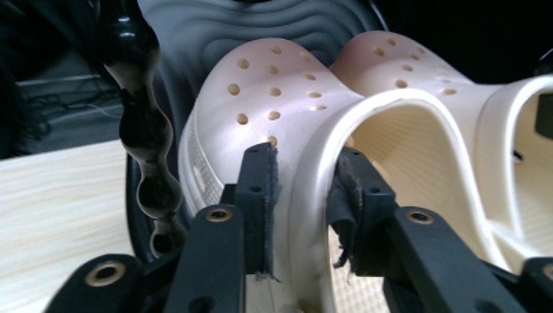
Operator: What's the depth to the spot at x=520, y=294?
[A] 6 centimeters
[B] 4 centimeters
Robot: [A] 6 centimeters
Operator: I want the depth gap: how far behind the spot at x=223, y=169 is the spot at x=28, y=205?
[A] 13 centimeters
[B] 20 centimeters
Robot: [B] 20 centimeters
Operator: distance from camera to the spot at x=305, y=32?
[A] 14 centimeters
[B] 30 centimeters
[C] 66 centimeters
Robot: [B] 30 centimeters
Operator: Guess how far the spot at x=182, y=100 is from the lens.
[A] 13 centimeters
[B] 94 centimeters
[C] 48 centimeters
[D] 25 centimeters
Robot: [D] 25 centimeters
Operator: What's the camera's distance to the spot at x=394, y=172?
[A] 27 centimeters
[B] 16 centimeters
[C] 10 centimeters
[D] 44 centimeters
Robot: [B] 16 centimeters
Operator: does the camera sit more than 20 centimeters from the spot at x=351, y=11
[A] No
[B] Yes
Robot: [B] Yes
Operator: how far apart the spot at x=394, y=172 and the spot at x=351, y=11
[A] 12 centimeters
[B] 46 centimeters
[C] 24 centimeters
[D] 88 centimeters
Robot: [C] 24 centimeters
